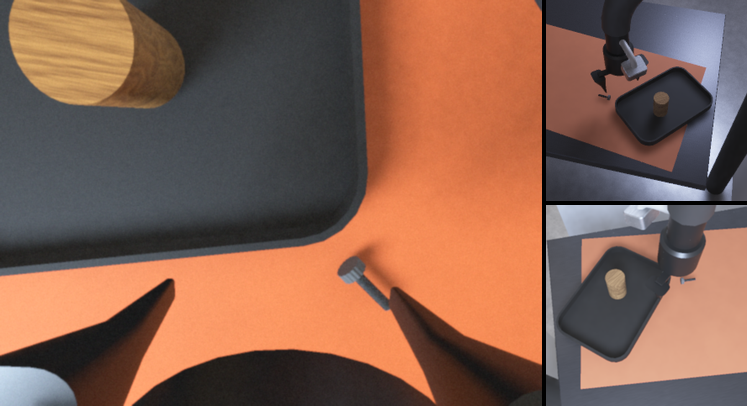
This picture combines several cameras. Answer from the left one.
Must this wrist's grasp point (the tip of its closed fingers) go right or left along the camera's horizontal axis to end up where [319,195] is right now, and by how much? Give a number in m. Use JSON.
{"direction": "right", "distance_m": 0.020}

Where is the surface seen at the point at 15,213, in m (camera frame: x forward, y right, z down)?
(0.182, -0.135, 0.006)

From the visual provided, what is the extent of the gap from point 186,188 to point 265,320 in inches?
3.45

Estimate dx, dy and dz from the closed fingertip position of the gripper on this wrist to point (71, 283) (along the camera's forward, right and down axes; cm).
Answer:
(5.4, -11.7, 0.9)

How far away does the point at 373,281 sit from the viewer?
190 mm

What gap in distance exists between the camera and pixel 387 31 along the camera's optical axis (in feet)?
0.521

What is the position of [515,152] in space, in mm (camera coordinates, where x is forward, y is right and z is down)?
(171, 122, -25)

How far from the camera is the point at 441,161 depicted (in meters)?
0.173

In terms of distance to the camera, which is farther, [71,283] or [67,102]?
[71,283]

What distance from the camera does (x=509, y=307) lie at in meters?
0.192

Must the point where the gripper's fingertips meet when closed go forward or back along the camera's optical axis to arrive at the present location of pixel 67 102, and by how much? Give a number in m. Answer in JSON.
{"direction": "back", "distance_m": 0.031}

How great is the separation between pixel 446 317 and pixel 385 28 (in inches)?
6.16

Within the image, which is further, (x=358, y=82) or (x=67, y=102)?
(x=358, y=82)

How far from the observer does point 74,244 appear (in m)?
0.186

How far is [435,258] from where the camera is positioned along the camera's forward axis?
0.186m

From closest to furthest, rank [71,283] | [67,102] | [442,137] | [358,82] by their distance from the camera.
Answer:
1. [67,102]
2. [358,82]
3. [442,137]
4. [71,283]

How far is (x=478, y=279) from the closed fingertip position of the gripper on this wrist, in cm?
11.9

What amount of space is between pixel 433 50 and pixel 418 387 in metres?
0.188

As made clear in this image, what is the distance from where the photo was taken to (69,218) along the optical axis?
0.598 ft

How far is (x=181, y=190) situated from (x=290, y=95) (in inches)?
2.83

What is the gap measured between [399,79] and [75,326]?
22.3 centimetres

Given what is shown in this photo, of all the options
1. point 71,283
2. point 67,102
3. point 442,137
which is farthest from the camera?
point 71,283

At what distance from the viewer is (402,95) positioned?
166 mm

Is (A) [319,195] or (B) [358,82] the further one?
(A) [319,195]

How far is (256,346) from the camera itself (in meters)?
0.202

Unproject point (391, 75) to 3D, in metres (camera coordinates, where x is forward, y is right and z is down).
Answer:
(0.164, 0.057, -0.060)

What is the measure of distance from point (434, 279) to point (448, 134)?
3.07 inches
